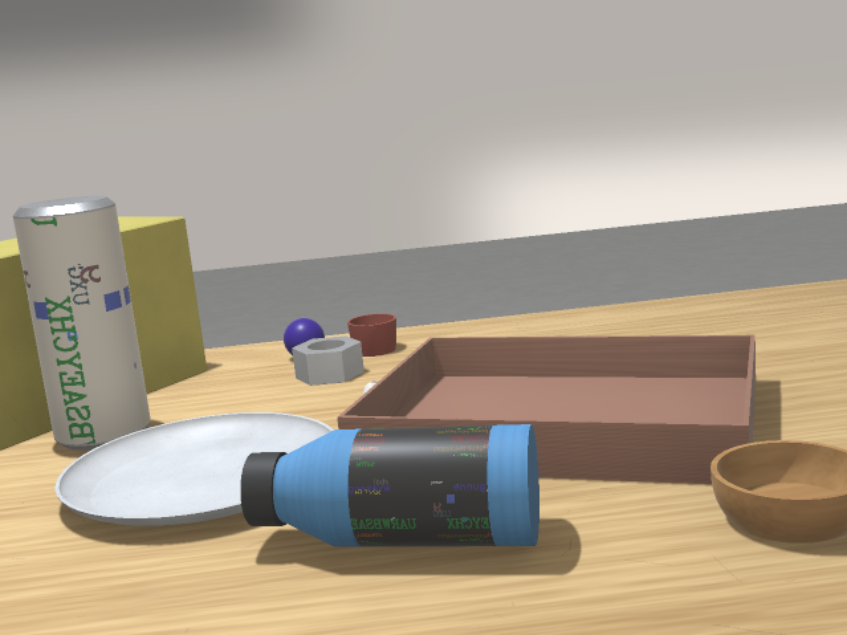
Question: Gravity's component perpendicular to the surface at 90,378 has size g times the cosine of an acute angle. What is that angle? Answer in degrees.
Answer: 90 degrees

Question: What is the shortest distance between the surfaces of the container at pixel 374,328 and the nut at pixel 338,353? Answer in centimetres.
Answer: 1.9 centimetres

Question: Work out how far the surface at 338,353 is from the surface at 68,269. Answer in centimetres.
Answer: 17.4 centimetres

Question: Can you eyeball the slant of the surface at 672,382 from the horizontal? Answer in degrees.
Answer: 2 degrees

